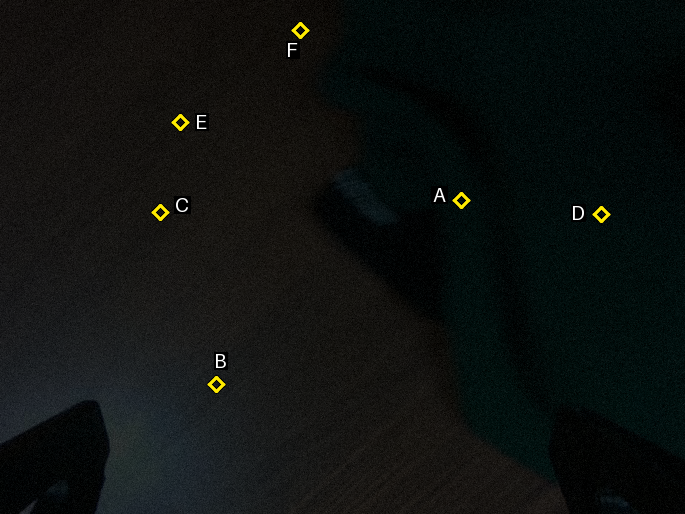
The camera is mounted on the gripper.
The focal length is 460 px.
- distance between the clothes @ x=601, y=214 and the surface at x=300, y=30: 242mm
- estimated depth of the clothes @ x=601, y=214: 270mm
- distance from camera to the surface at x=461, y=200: 284mm
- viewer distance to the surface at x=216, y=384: 346mm
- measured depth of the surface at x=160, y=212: 353mm
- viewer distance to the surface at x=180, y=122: 352mm
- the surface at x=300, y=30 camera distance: 340mm
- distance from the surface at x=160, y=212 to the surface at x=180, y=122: 70mm
